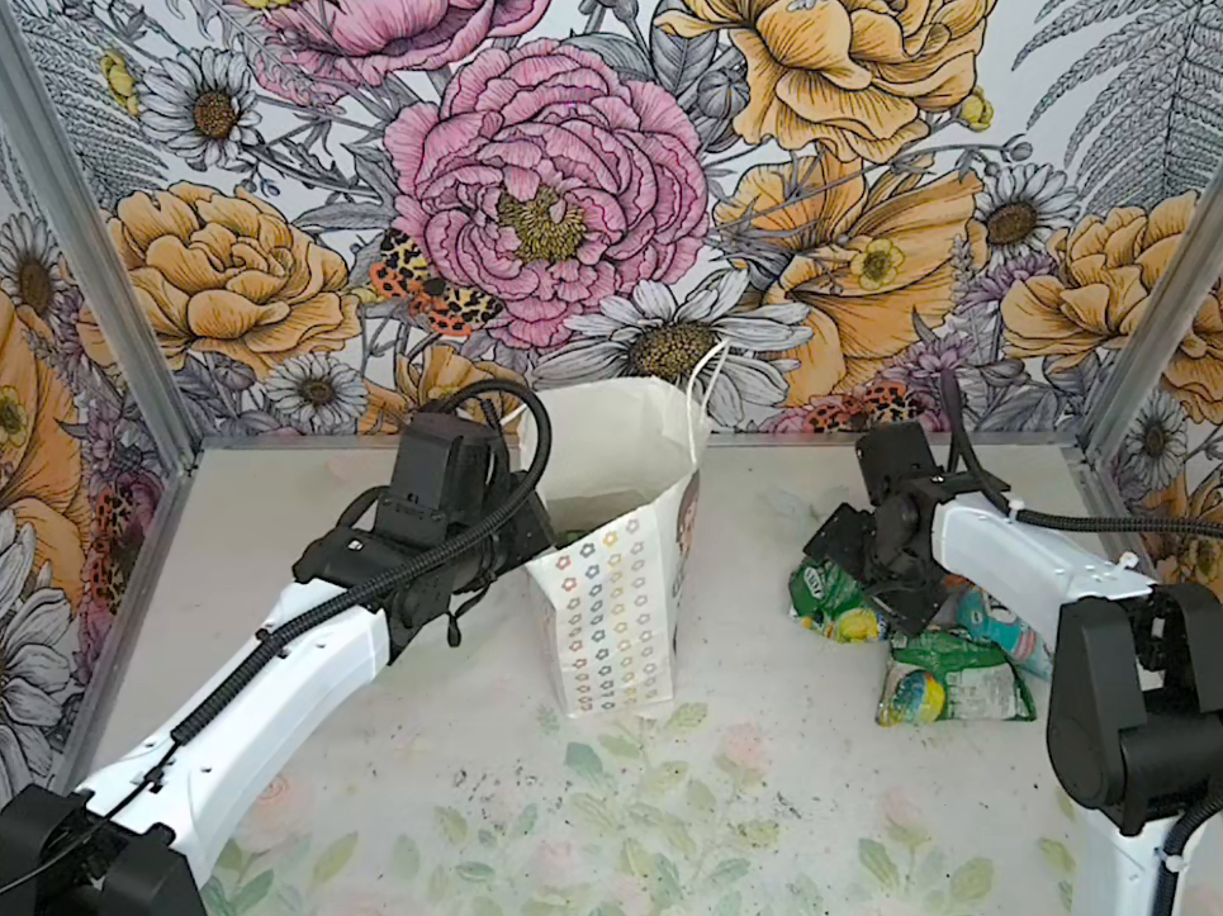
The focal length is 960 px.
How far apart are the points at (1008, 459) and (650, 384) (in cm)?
58.5
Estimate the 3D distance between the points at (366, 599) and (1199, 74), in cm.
92.6
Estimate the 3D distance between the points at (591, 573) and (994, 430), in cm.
73.0
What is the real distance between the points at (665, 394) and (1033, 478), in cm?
59.8
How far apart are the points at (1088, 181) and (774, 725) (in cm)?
65.4
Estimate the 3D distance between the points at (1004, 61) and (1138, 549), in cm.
61.2
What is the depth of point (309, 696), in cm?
52.9
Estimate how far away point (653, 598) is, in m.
0.880
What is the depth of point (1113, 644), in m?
0.562
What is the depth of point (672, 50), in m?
0.905
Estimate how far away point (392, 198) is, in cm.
101.3
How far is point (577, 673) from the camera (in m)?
0.912
